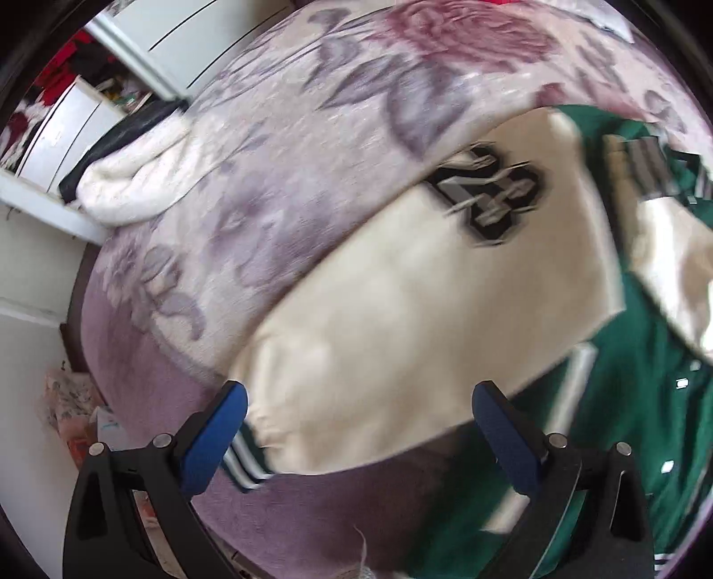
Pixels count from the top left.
What's the distance to the point at <338, 530> from the camera position? approx. 217 millimeters
What depth does the camera see the point at <297, 341> at? approx. 242 millimeters
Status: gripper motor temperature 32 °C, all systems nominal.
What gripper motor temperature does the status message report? 32 °C
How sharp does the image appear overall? The image is somewhat soft, with noticeable blurring in parts of the scene.
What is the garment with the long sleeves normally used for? Wearing on the upper body
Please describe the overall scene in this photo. A green and cream jacket lies spread out on a bed or similar soft surface with a floral cover, with one sleeve extended. Two dark gripper fingers with blue pads reach in from the bottom edge. White furniture and assorted items are visible on the left.
Which is closer to where the photo was taken from, the point at <384, 256> or the floral blanket at <276, 187>? the point at <384, 256>
So how far away from us is the point at <344, 476> in this picture? approx. 233 millimeters
